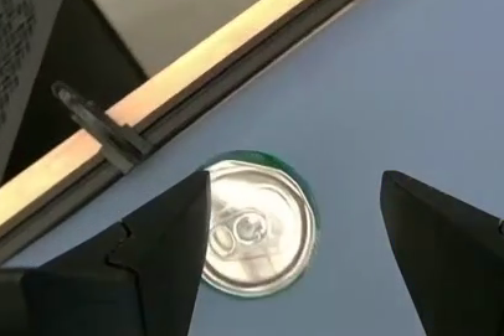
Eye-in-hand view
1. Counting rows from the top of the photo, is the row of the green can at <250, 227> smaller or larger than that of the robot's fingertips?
larger
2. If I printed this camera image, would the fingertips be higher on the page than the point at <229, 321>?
yes
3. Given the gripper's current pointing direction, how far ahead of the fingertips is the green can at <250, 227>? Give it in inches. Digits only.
1.6
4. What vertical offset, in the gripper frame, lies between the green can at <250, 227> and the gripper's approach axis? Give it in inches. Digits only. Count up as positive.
-1.6
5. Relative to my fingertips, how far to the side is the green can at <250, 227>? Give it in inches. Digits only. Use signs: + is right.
-0.6
